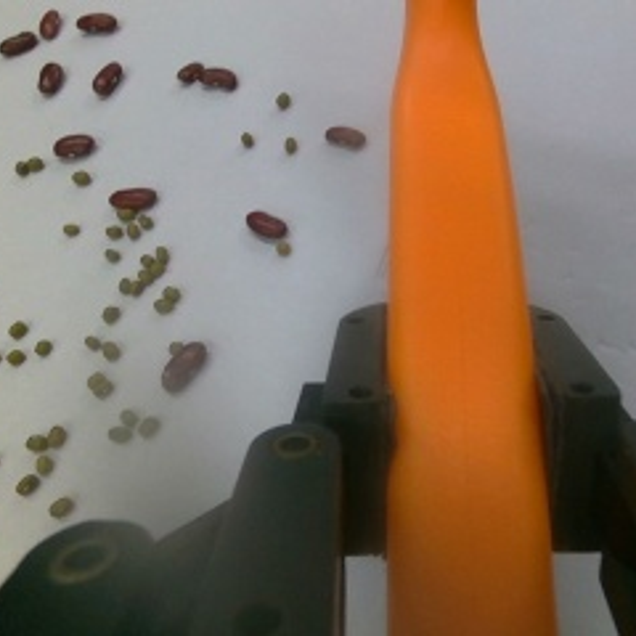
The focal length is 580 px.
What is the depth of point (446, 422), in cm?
7.6
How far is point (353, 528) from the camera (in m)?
0.077
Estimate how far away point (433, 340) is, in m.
0.079
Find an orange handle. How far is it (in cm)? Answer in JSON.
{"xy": [467, 486], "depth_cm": 7.3}
